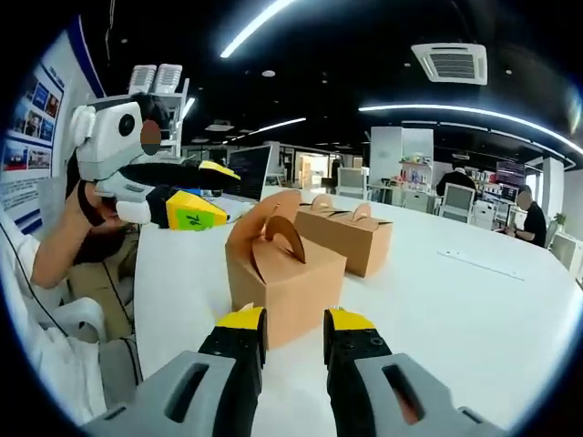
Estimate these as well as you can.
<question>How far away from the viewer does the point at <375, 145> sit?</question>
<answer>About 495.5 centimetres.</answer>
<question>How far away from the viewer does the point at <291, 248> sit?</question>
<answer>About 19.1 centimetres.</answer>
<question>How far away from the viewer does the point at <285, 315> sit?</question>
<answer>About 15.7 centimetres.</answer>
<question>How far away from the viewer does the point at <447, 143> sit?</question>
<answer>About 396.6 centimetres.</answer>
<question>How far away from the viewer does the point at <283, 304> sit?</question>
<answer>About 15.3 centimetres.</answer>
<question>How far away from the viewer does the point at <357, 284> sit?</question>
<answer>About 28.4 centimetres.</answer>
